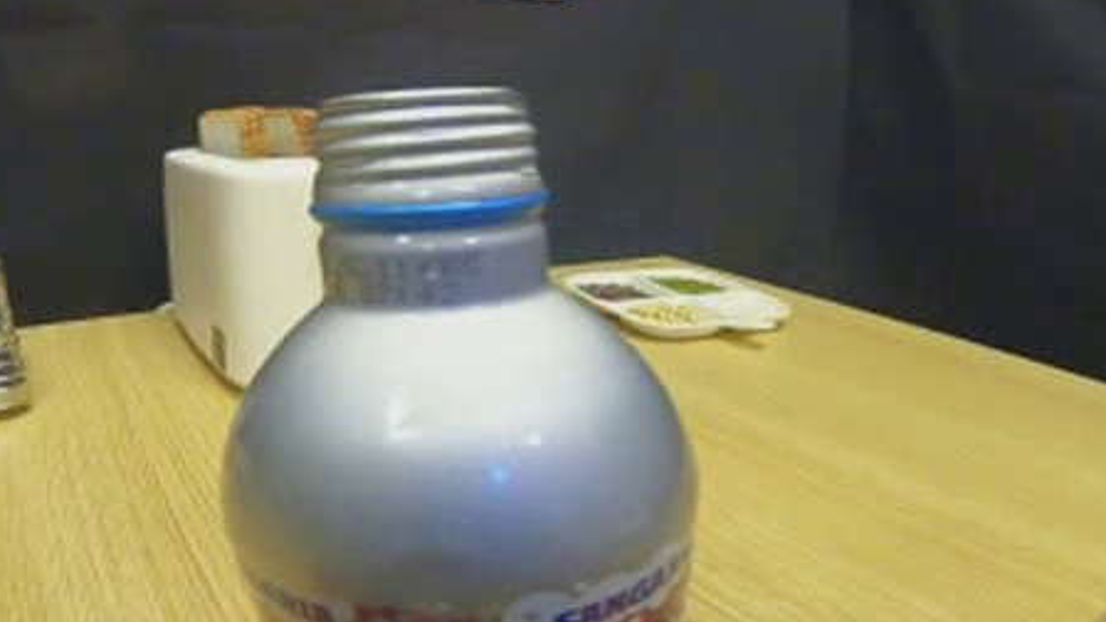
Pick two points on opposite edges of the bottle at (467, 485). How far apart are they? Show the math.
Actual size ~ 5.8 cm
Opposite edges: (225, 485), (694, 485)
Apparent size = 694 - 225 = 469 px
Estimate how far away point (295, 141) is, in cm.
39.5
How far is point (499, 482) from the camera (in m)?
0.085
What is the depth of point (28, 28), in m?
0.458
